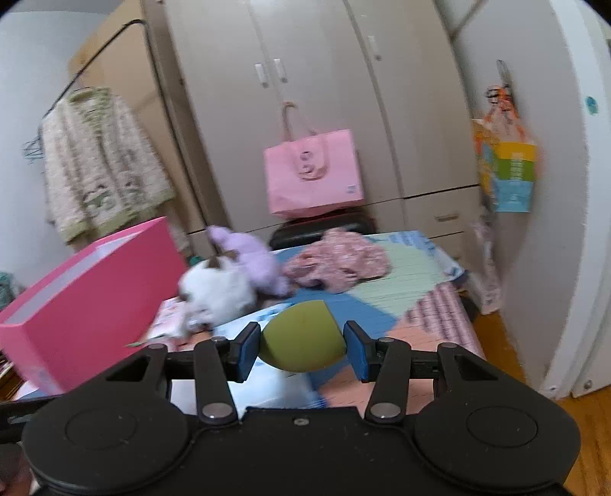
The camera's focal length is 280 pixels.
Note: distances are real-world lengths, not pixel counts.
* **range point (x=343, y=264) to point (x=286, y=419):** 23.8 centimetres
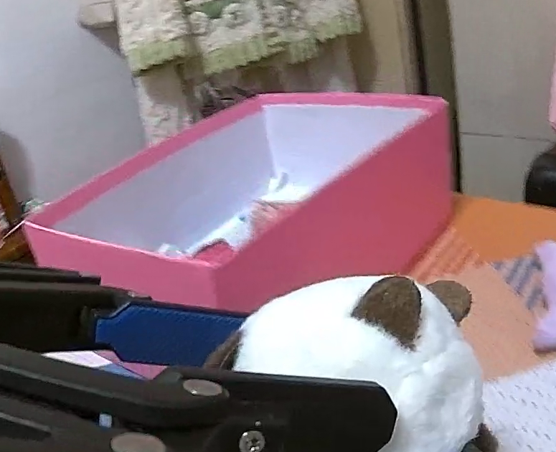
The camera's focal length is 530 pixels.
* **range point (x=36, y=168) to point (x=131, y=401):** 158.1 centimetres
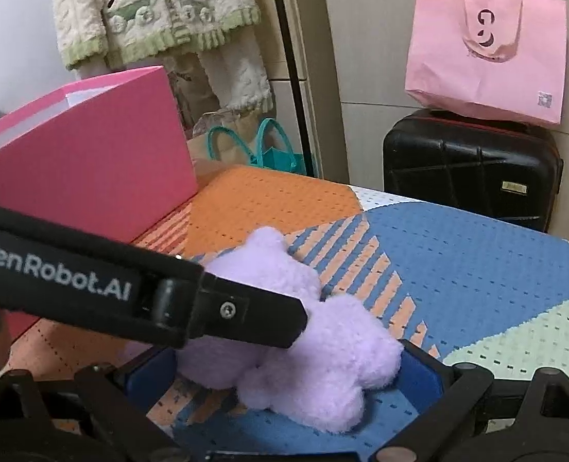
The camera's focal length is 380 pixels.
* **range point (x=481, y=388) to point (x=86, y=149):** 24.6 centimetres
